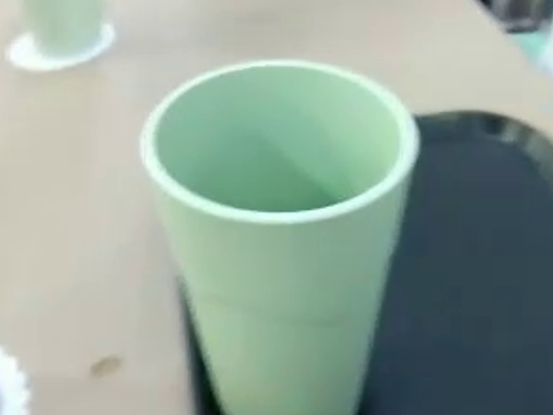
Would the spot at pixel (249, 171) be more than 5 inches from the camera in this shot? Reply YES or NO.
YES
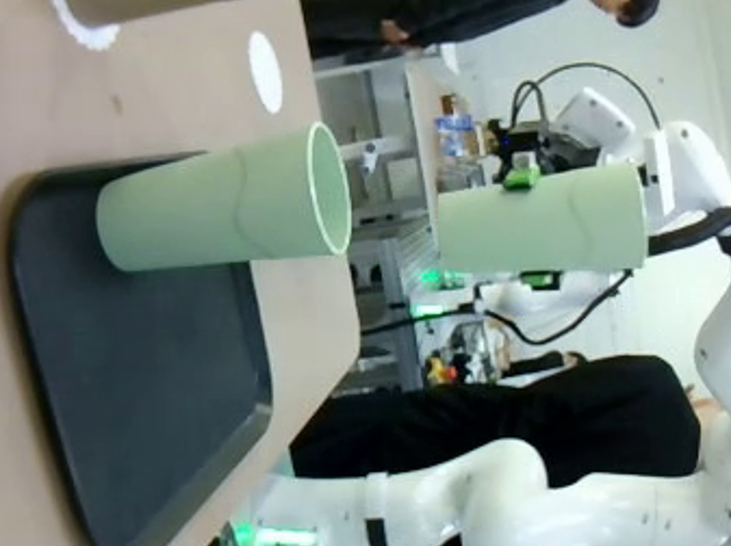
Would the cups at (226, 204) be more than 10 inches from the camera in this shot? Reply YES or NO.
YES
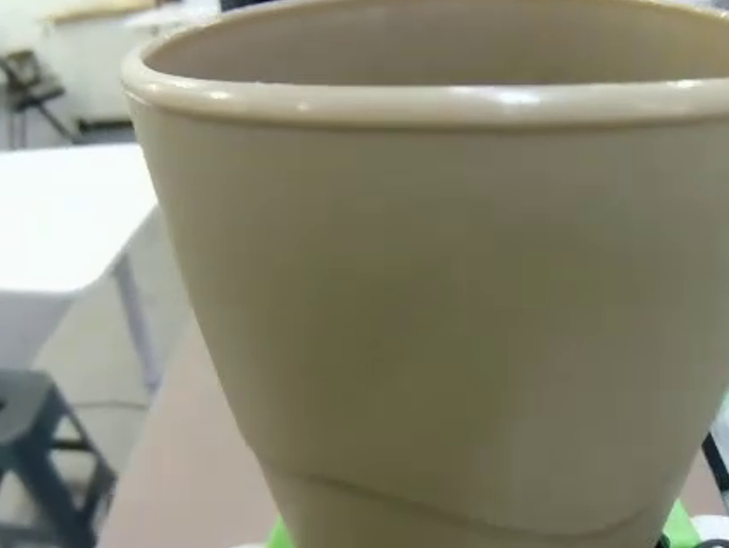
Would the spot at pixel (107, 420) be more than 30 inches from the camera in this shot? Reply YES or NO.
YES
